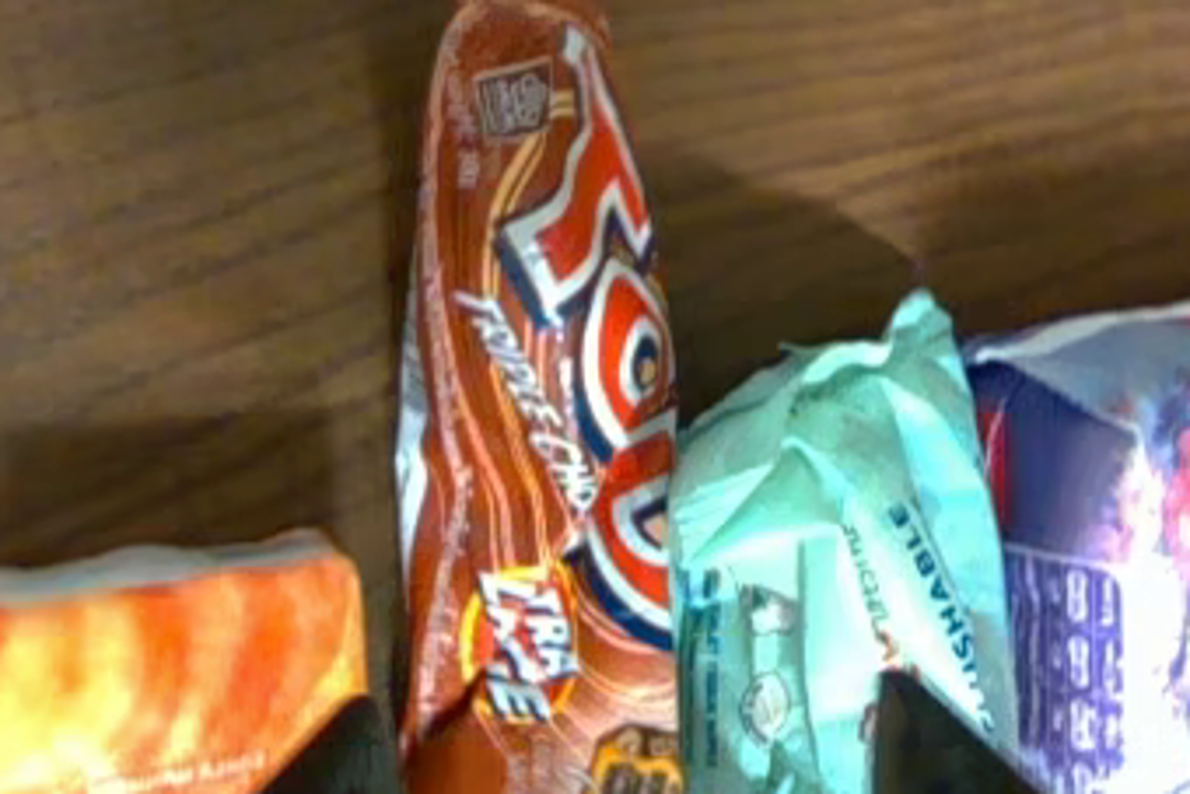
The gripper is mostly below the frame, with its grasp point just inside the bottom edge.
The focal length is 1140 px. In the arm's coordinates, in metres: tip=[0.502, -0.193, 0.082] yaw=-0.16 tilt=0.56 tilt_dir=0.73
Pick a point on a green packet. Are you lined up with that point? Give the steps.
Green packet: at (827, 505)
Spot straight below the gripper: (421, 611)
Gap right in the picture ≈ 0.049 m
Gap up in the picture ≈ 0.016 m
Picture right, in the arm's axes = (cos(yaw), sin(yaw)) = (cos(-0.16), sin(-0.16)) = (0.987, -0.159)
Picture up, in the arm's axes = (-sin(yaw), cos(yaw)) = (0.159, 0.987)
Move = gap right * picture right + gap up * picture up = 0.049 * (0.987, -0.159) + 0.016 * (0.159, 0.987) = (0.051, 0.008) m
Goal = tip + move = (0.502, -0.193) + (0.051, 0.008) = (0.553, -0.185) m
Distance to move = sqrt(0.051^2 + 0.008^2) = 0.052 m
Lined up (within 0.02 m)? 0.052 >= 0.02, so no
